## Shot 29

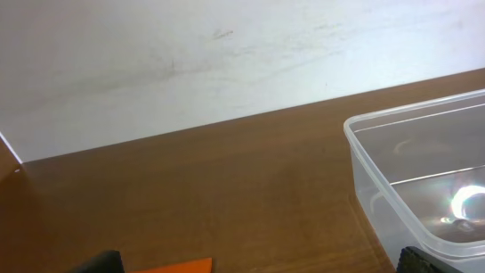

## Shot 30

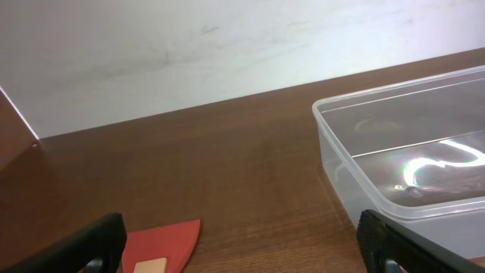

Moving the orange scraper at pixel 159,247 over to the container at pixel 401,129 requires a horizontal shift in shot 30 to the right.
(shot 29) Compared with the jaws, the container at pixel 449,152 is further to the right in the image.
